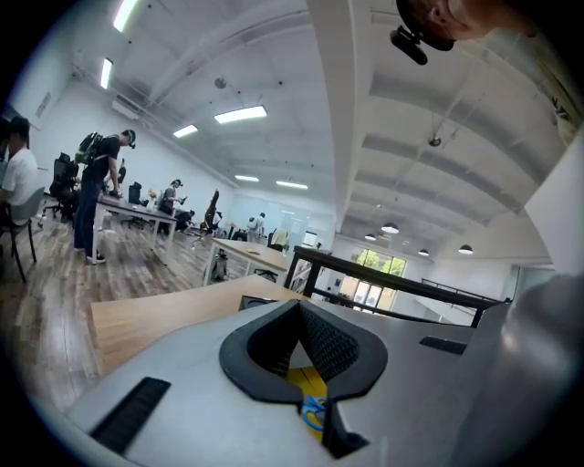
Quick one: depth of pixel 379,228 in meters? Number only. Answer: 5.55
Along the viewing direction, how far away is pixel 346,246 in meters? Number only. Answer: 5.77
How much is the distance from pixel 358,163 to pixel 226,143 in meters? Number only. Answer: 4.55
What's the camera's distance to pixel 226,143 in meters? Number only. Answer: 4.24
